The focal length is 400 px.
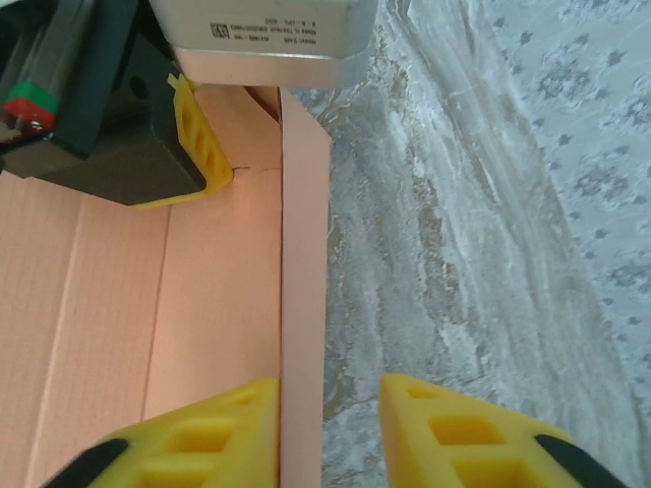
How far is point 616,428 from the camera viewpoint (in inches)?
17.25

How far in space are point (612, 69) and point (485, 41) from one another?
0.395 feet

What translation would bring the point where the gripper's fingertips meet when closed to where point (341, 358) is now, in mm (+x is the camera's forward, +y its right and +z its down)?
(159, 8, 37)

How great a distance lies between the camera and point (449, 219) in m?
0.328

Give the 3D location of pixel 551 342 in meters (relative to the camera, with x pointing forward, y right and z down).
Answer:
(0.389, 0.222, 0.097)

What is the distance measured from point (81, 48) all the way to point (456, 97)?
0.333 metres

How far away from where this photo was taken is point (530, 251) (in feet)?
1.278

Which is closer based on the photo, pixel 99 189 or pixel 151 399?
pixel 99 189

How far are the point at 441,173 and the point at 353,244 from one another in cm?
11.6

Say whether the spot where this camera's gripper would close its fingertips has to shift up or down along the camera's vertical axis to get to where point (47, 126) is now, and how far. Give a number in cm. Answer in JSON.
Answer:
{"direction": "up", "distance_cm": 5.9}

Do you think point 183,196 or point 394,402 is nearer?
point 394,402

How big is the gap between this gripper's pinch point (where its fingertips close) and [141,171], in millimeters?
89

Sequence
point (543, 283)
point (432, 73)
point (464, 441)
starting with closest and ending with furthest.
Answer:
point (464, 441) < point (432, 73) < point (543, 283)

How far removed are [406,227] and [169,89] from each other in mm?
215

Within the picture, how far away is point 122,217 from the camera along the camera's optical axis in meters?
0.175

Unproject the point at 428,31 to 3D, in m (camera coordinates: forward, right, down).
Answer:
(0.349, 0.090, -0.189)

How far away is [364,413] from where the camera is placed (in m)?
0.257

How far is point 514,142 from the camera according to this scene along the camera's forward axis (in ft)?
1.313

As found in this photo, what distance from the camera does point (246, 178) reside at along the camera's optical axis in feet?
0.597

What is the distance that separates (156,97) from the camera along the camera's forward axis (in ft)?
0.361

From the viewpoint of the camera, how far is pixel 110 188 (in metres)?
0.135

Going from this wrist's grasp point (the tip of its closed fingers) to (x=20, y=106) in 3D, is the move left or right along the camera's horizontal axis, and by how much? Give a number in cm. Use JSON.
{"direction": "left", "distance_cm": 6.0}

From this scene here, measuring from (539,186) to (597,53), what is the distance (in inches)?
5.23

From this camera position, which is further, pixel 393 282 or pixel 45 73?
pixel 393 282

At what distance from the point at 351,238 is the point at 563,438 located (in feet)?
0.691

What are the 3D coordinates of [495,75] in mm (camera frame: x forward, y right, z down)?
(400, 171, -171)

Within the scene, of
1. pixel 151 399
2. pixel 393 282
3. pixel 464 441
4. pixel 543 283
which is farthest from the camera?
pixel 543 283
